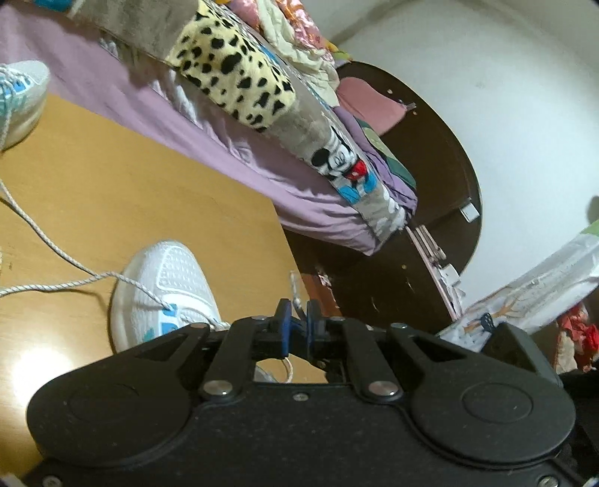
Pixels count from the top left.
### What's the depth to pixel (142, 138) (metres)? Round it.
0.36 metres

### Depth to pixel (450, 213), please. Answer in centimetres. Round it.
134 centimetres

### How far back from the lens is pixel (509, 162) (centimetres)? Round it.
127 centimetres

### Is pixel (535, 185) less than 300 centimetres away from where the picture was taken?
yep

